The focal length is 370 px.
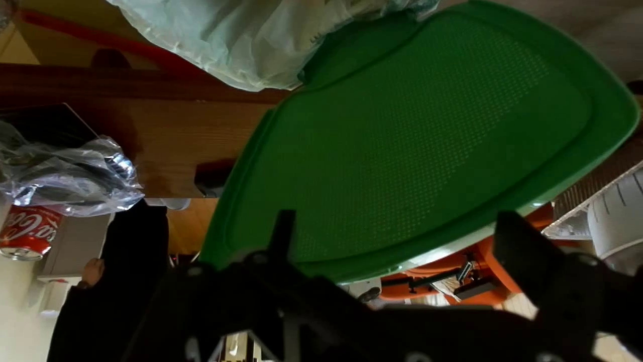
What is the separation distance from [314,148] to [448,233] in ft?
0.387

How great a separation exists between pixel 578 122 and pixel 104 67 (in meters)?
0.503

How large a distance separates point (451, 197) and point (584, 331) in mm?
119

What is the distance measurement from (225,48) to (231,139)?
0.758 ft

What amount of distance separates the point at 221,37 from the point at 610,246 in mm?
653

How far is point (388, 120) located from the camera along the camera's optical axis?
24.9 centimetres

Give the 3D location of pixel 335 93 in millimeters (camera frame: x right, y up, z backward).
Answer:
(9, 71, -294)

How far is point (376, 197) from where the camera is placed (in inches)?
8.51

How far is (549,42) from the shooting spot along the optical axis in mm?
211

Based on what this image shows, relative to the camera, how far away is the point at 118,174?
1.692 feet

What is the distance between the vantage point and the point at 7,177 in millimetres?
469

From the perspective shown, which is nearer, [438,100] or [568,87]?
[568,87]

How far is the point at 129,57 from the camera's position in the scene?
0.581m

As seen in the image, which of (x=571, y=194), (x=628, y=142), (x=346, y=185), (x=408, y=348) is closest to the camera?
(x=408, y=348)

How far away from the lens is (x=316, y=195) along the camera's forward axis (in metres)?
0.237

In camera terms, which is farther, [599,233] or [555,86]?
[599,233]

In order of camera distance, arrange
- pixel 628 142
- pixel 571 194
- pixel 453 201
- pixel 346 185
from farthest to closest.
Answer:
pixel 571 194, pixel 628 142, pixel 346 185, pixel 453 201

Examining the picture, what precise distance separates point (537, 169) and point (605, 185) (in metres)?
0.557

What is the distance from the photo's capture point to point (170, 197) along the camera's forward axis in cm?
67.1

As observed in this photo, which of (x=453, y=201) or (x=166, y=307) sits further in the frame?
(x=453, y=201)

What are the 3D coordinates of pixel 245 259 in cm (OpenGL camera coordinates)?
(-2.4, -2.4, -11.3)

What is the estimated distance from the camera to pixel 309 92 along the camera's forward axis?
1.013 feet

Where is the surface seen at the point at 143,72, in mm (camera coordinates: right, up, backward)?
(-225, 137, -459)
